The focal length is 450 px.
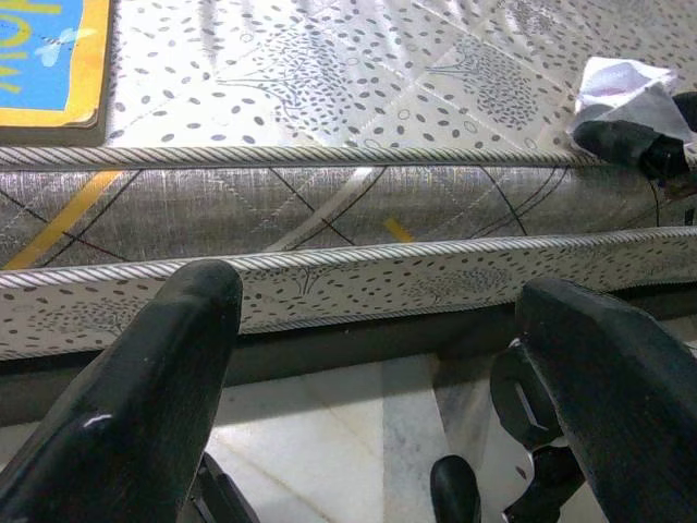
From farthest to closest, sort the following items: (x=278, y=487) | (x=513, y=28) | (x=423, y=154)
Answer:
(x=278, y=487) > (x=513, y=28) > (x=423, y=154)

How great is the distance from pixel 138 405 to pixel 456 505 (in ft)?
2.038

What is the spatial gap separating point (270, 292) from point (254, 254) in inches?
2.08

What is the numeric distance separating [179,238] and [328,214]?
3.58 inches

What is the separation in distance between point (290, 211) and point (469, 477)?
50.0cm

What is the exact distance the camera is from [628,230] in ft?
1.232

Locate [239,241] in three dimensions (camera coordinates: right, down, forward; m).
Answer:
(-0.069, -0.014, 0.276)

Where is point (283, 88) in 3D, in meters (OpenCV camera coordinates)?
(-0.044, -0.115, 0.289)

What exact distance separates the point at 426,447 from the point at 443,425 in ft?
0.145

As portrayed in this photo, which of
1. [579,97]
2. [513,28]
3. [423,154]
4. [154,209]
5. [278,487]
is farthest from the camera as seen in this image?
[278,487]

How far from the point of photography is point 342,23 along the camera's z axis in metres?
0.340

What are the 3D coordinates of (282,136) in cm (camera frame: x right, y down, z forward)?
(-4.1, -7.8, 27.0)

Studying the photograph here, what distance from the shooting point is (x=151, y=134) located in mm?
249

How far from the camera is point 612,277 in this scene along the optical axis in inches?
18.27

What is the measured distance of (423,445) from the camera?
64.5 cm

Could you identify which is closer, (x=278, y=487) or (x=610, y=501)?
(x=610, y=501)

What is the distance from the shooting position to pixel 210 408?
0.278ft

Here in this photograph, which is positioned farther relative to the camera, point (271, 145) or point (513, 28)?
point (513, 28)

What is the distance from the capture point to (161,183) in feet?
0.797

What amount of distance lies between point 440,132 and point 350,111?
64 millimetres

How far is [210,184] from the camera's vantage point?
251mm

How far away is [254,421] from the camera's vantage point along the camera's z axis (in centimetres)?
59.9
